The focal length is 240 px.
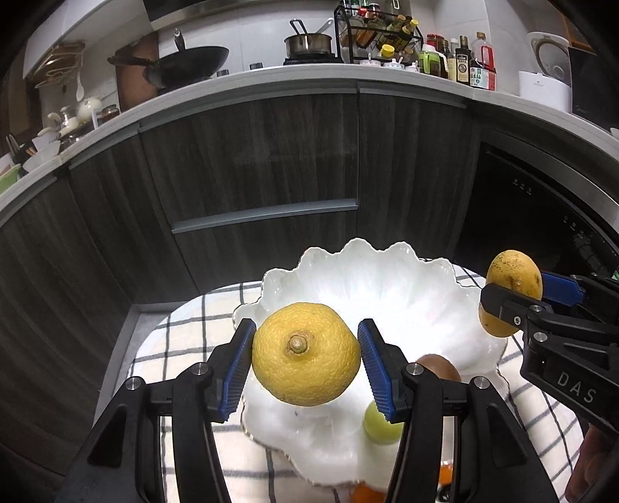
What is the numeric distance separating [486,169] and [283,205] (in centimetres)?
64.2

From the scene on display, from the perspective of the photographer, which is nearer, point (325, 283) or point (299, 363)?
point (299, 363)

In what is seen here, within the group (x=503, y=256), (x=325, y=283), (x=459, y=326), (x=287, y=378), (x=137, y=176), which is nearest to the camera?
(x=287, y=378)

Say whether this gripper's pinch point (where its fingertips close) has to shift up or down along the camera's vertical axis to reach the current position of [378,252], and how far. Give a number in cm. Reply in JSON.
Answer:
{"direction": "up", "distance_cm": 4.8}

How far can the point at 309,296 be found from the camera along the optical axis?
29.9 cm

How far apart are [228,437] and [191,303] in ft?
0.718

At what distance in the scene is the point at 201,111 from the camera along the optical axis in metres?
0.469

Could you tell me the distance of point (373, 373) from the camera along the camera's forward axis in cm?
8.5

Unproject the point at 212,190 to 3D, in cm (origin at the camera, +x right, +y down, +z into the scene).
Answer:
(-26.8, -20.6, 61.7)

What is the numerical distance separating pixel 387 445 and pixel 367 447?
1.9 centimetres

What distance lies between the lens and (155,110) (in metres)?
0.420

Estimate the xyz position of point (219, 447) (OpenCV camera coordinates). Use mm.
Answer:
(-90, 192, 180)

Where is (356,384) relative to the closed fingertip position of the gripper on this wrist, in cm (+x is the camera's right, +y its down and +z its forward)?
(5.3, 9.6, 9.7)

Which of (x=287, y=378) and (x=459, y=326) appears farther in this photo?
(x=459, y=326)

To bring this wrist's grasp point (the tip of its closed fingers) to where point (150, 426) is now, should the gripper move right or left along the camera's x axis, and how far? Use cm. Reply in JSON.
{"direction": "left", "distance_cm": 4.9}

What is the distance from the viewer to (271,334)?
0.094 meters

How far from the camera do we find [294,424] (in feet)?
0.630

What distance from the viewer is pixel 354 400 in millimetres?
214

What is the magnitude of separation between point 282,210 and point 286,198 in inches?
1.51

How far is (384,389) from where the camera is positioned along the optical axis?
0.070m

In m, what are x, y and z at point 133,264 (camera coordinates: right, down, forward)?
(-0.661, 0.006, 0.734)

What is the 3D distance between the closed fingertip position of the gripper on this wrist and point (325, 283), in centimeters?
17.9

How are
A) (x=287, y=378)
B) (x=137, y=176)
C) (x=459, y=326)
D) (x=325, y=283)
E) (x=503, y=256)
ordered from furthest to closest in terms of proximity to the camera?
(x=137, y=176)
(x=325, y=283)
(x=459, y=326)
(x=503, y=256)
(x=287, y=378)

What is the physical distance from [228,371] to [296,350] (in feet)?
0.086

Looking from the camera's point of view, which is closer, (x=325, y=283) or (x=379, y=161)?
(x=325, y=283)

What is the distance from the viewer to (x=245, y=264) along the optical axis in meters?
0.793

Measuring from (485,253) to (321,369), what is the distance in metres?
0.792
